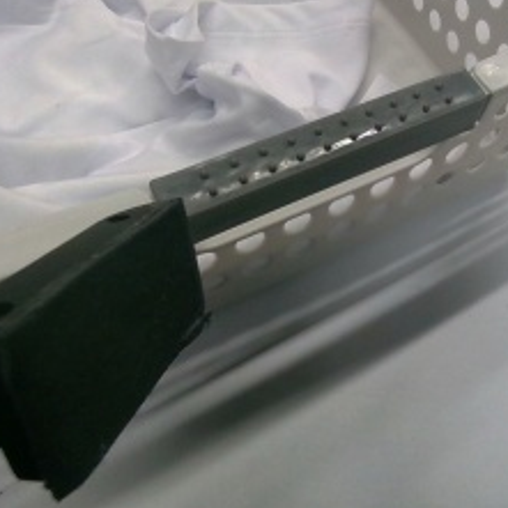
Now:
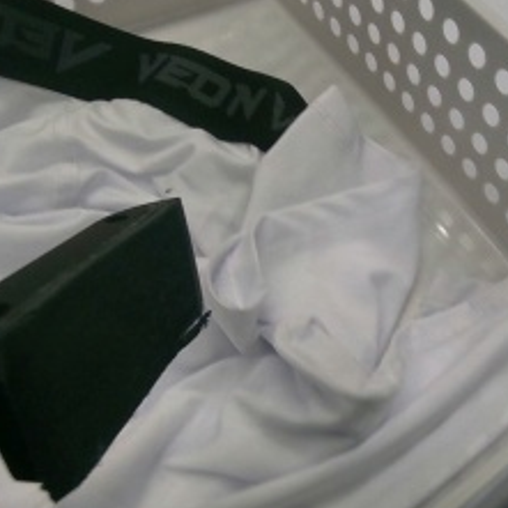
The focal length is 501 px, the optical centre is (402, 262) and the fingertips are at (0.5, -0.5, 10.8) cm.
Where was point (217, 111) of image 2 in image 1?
out of view
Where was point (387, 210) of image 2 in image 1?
[334, 25]
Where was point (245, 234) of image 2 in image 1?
[190, 8]
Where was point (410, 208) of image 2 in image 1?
[356, 27]
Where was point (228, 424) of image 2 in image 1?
[153, 148]
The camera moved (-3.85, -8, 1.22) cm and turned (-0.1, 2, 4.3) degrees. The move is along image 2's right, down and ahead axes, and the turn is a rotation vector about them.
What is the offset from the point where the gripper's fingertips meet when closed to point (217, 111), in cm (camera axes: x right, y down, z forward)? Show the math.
In image 1: out of view, so can't triangulate
Depth: about 20.9 cm
Right of the camera = (x - centre x) * depth / focal length = (217 - 402) * 20.9 / 501 = -7.7 cm
Down from the camera = (y - centre y) * depth / focal length = (111 - 262) * 20.9 / 501 = -6.3 cm
From the fingertips = (right, down, depth) - fingertips = (-7.7, -6.3, 20.9) - (0.5, -0.5, 10.8) = (-8.2, -5.8, 10.1) cm
If I closed now, would that point be between the fingertips? no
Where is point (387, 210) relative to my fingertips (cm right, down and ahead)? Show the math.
In image 1: (334, 25)
Lens distortion: small
Without the rotation = (334, 25) rotated by (0.1, -2, -4.3) degrees = (298, 29)
Shift in y = 29 - 210 = -181 px
Pixels from centre = 29 - 262 = -233 px
Depth = (focal length * move down - pixels from centre * move ahead) / shift = (501 * (-8) - (-233) * 1.22) / (-181) = (-4008 - (-284.26)) / (-181) = -3723.74 / (-181) = 20.6 cm
Right of the camera = (x - centre x) * depth / focal length = (387 - 402) * 20.6 / 501 = -0.6 cm
Down from the camera = (y - centre y) * depth / focal length = (210 - 262) * 20.6 / 501 = -2.1 cm
From the fingertips = (right, down, depth) - fingertips = (-0.6, -2.1, 20.6) - (0.5, -0.5, 10.8) = (-1.1, -1.6, 9.8) cm
If I closed now, would that point be between the fingertips? no
